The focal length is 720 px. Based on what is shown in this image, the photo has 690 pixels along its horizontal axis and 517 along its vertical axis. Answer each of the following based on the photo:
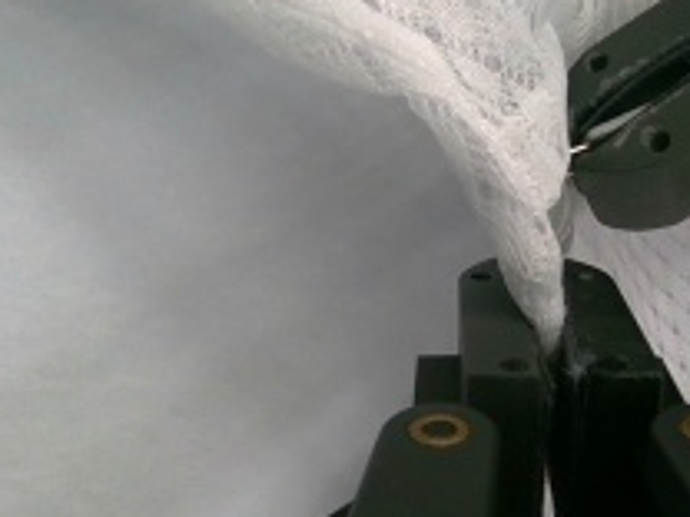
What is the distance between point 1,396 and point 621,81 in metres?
0.096

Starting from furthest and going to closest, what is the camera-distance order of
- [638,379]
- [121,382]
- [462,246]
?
[462,246]
[121,382]
[638,379]

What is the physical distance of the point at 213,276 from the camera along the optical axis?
0.120 m

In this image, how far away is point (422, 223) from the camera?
0.134 m

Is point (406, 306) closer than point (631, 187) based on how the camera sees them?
No

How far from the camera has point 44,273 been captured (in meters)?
0.113

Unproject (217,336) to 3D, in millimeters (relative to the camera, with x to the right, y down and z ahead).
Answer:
(-20, 12, 117)

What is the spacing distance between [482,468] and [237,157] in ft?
0.264

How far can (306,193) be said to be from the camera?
0.422 feet

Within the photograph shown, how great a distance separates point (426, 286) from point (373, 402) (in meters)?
0.024

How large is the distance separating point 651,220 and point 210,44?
0.080 metres

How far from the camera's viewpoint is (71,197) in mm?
117

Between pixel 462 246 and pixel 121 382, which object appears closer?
pixel 121 382

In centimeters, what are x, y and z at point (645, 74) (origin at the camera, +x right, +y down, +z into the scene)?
(4.2, -2.6, 9.8)

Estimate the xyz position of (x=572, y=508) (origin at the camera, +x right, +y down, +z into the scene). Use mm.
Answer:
(24, 27, 73)

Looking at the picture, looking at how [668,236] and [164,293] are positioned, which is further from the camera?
[668,236]

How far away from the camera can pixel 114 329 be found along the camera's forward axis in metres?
0.113

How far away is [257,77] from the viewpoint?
13.2 cm

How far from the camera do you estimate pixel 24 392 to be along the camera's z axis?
10.7 cm

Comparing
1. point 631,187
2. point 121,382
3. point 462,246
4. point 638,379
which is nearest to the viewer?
point 638,379

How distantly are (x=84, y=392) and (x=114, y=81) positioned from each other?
50mm

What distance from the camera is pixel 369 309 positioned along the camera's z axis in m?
0.126
